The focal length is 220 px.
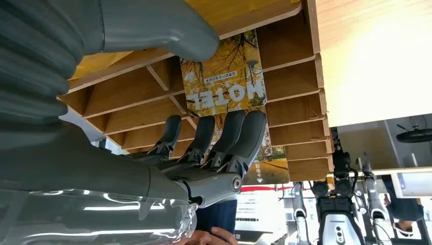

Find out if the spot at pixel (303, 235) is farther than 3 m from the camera no
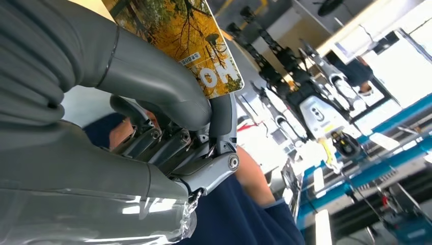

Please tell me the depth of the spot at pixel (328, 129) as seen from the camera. About 1.84 m from the camera.
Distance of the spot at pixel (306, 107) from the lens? Its depth is about 1.92 m.
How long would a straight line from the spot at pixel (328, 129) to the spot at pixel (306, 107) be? My estimate is 0.25 m.
